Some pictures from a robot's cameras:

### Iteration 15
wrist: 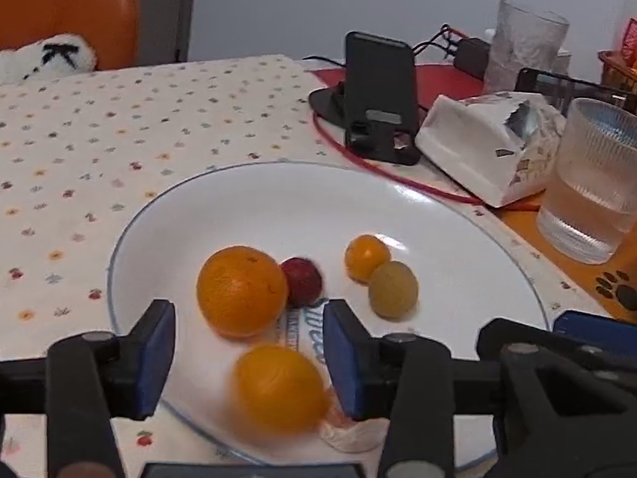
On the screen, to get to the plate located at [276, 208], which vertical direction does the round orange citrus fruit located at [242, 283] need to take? up

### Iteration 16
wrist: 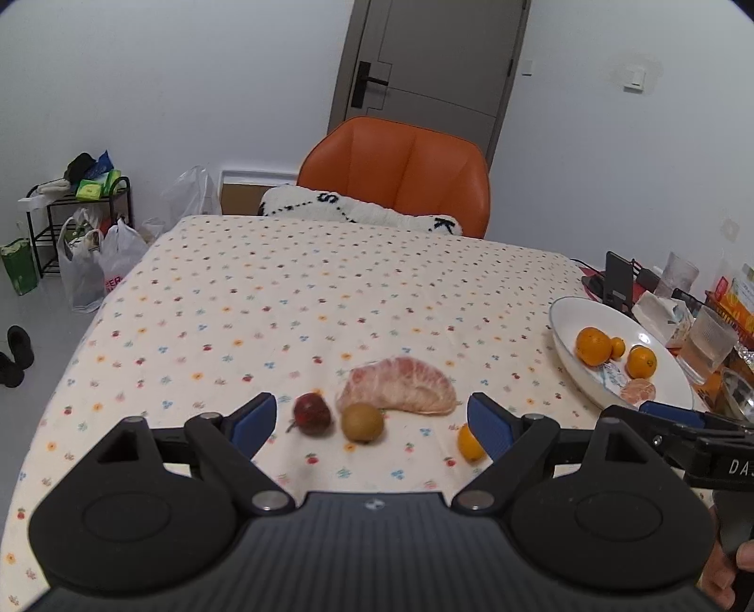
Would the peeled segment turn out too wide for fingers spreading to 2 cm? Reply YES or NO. YES
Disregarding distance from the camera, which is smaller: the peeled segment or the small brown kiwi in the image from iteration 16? small brown kiwi
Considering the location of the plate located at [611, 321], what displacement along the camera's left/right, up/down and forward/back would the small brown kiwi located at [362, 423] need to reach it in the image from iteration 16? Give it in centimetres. right by 31.2 / up by 5.8 / forward by 17.0
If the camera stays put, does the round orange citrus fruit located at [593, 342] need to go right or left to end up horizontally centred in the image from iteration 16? left
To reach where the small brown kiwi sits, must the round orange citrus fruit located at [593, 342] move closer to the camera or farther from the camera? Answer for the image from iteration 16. closer
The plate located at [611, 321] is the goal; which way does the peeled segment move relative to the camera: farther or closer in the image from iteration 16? farther
